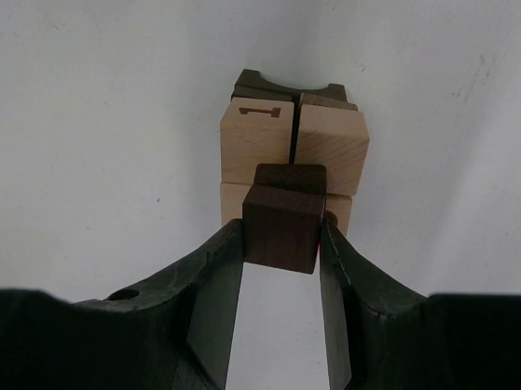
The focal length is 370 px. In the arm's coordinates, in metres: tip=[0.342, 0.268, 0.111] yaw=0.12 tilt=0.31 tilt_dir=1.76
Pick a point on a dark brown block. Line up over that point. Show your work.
Dark brown block: at (284, 215)
Spot straight below the gripper: (281, 226)
Error right in the picture ≈ 0.002 m
Error up in the picture ≈ 0.011 m
Picture right, in the arm's axes = (cos(yaw), sin(yaw)) = (cos(0.12), sin(0.12)) = (0.993, 0.120)
Picture up, in the arm's axes = (-sin(yaw), cos(yaw)) = (-0.120, 0.993)
Move = error right × picture right + error up × picture up = 0.002 × (0.993, 0.120) + 0.011 × (-0.120, 0.993) = (0.001, 0.011) m
New position = tip + move = (0.342, 0.268) + (0.001, 0.011) = (0.343, 0.279) m
Length of the move = √(0.001² + 0.011²) = 0.011 m
Lined up already (within 0.02 m)? 0.011 < 0.02, so yes
